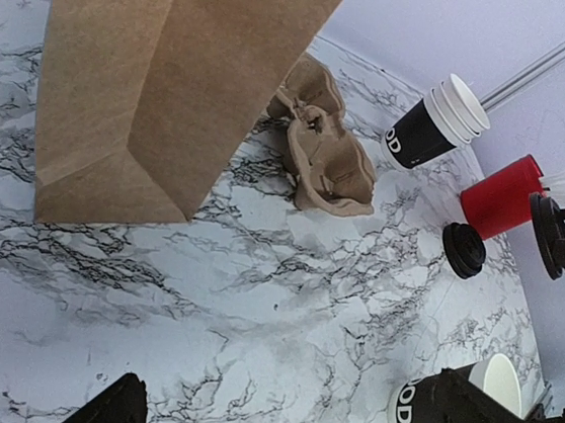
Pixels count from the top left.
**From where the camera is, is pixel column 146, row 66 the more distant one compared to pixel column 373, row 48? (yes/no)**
No.

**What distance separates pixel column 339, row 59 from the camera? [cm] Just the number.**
52.9

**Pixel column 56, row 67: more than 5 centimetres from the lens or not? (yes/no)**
Yes.

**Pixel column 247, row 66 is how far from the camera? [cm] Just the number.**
13.4

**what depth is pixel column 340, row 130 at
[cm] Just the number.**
35.7

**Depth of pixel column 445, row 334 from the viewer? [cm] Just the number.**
38.3

